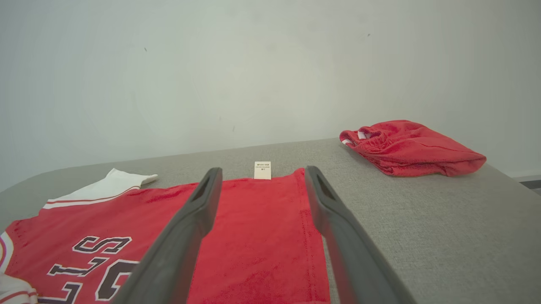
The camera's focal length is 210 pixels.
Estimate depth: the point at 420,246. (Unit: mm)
Looks like 205 mm.
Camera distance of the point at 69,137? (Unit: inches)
The depth is 25.8 in.
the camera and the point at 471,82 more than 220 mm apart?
Yep.
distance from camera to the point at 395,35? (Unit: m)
The point at 395,35 sits about 0.504 m away.
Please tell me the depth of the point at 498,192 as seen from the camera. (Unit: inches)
Maybe 10.2 in.
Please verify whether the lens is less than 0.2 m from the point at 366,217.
Nope.
